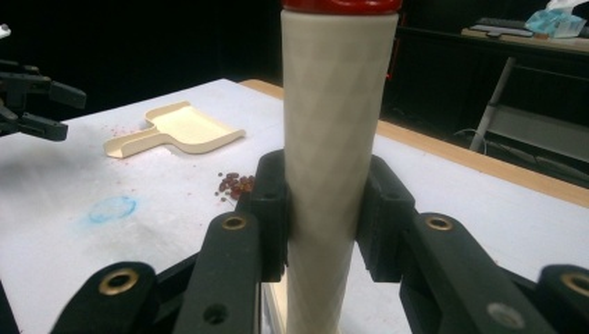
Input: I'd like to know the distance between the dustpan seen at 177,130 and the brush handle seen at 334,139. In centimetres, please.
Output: 48.8 cm or so.
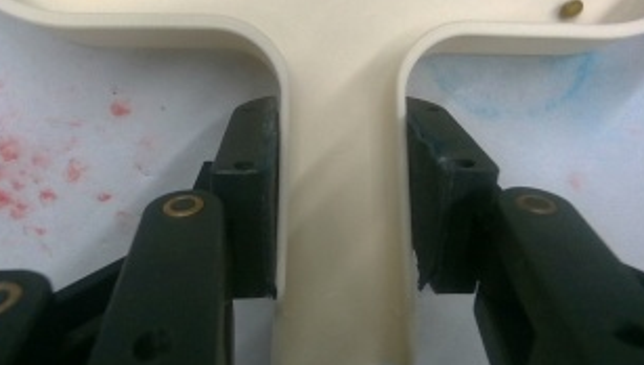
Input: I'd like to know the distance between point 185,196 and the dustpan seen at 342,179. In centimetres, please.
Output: 4.3 cm or so.
